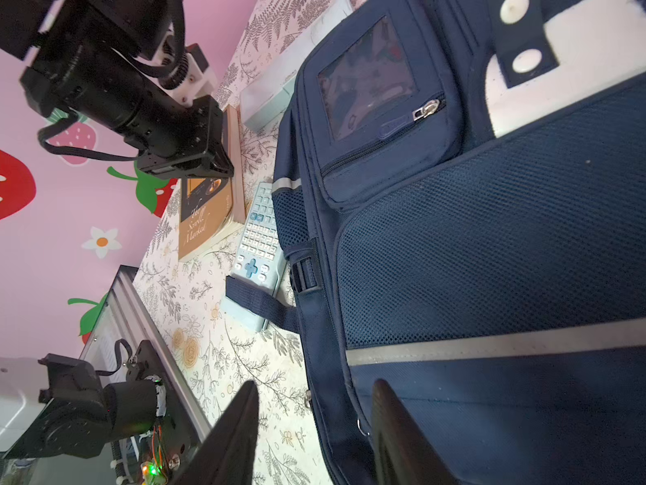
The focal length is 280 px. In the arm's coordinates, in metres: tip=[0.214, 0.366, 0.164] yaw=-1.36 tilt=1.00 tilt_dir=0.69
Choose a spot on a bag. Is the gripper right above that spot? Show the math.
Bag: pixel (500, 272)
Going straight down, the gripper lands at: (398, 379)
Error right in the picture ~ 0.062 m
Error up in the picture ~ 0.049 m
Picture right, in the arm's axes = (cos(yaw), sin(yaw)) = (cos(-1.36), sin(-1.36)) = (0.209, -0.978)
Picture up, in the arm's axes = (-sin(yaw), cos(yaw)) = (0.978, 0.209)
Move = error right * picture right + error up * picture up = 0.062 * (0.209, -0.978) + 0.049 * (0.978, 0.209) = (0.061, -0.050) m
Goal = tip + move = (0.214, 0.366) + (0.061, -0.050) = (0.275, 0.316) m
Length of the move = sqrt(0.061**2 + (-0.050)**2) = 0.079 m
Lined up (within 0.02 m)? 0.079 >= 0.02, so no
